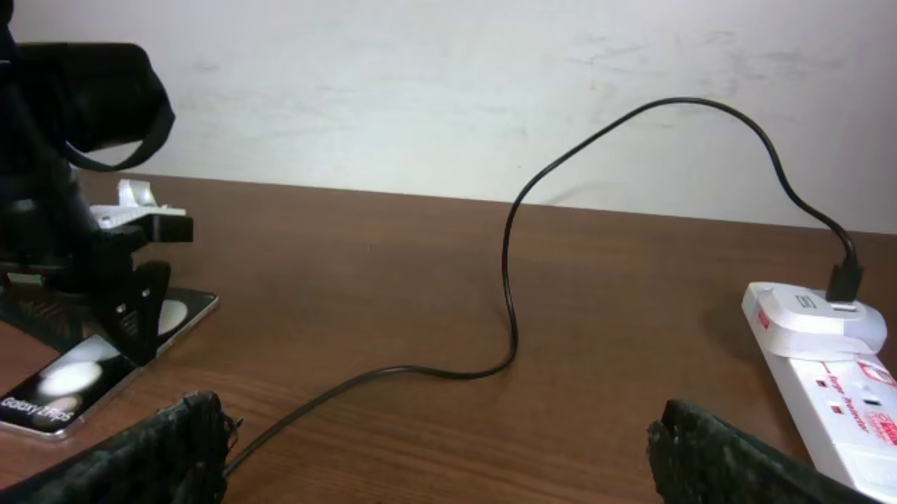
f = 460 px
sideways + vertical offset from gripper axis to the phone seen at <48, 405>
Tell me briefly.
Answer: Move 28 cm left and 16 cm down.
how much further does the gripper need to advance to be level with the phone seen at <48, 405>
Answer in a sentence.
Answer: The approach depth from the fingertips to the phone seen at <48, 405> is about 17 cm.
